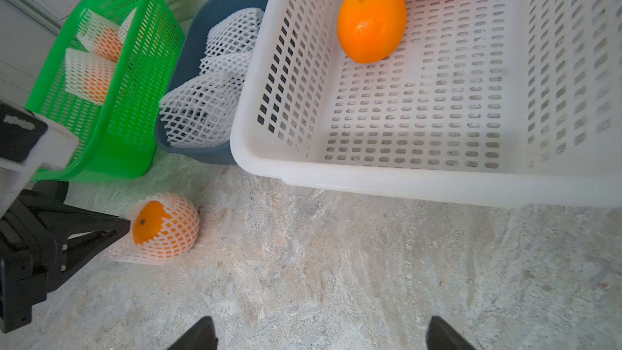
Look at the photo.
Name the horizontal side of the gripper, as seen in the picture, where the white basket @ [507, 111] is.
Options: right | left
right
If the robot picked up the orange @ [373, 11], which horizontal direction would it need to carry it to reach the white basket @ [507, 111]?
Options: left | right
right
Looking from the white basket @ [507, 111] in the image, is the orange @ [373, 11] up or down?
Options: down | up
up
